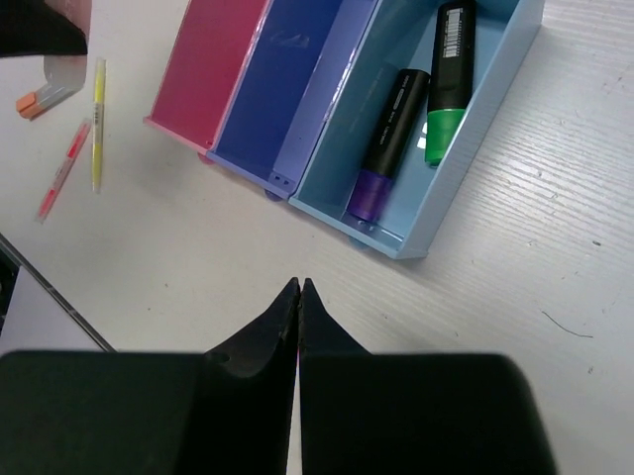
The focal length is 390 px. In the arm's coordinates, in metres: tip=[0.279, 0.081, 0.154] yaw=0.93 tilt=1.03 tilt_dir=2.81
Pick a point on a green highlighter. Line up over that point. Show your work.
Green highlighter: pixel (454, 47)
Going straight down, the gripper lands at: (399, 279)
Error right in the picture ≈ 0.044 m
Error up in the picture ≈ 0.149 m
Picture right, in the arm's axes = (cos(yaw), sin(yaw)) = (cos(0.93), sin(0.93)) = (0.598, 0.802)
Picture up, in the arm's axes = (-sin(yaw), cos(yaw)) = (-0.802, 0.598)
Move = error right × picture right + error up × picture up = 0.044 × (0.598, 0.802) + 0.149 × (-0.802, 0.598) = (-0.093, 0.124) m
Target = tip + move = (0.279, 0.081) + (-0.093, 0.124) = (0.186, 0.205) m
Length of the move = √((-0.093)² + 0.124²) = 0.155 m
Lined up already (within 0.02 m)? 0.155 ≥ 0.02, so no
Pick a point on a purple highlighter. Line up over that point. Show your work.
Purple highlighter: pixel (401, 111)
Going straight down, the gripper lands at: (399, 279)
Error right in the picture ≈ 0.008 m
Error up in the picture ≈ 0.115 m
Picture right, in the arm's axes = (cos(yaw), sin(yaw)) = (cos(0.93), sin(0.93)) = (0.598, 0.802)
Picture up, in the arm's axes = (-sin(yaw), cos(yaw)) = (-0.802, 0.598)
Move = error right × picture right + error up × picture up = 0.008 × (0.598, 0.802) + 0.115 × (-0.802, 0.598) = (-0.087, 0.075) m
Target = tip + move = (0.279, 0.081) + (-0.087, 0.075) = (0.192, 0.156) m
Length of the move = √((-0.087)² + 0.075²) = 0.115 m
Lined up already (within 0.02 m)? 0.115 ≥ 0.02, so no
